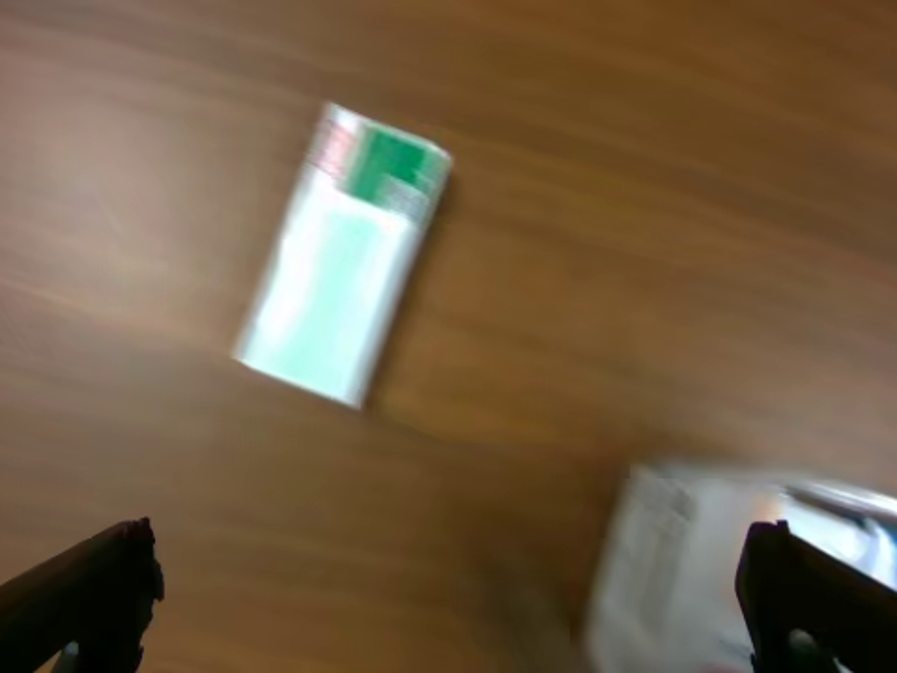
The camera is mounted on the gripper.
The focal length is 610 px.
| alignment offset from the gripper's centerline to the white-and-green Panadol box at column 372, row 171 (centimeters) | 3.4 to the left and 2.1 up |
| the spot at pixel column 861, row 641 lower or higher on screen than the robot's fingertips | lower |
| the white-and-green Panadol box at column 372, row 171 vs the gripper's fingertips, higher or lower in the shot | higher |
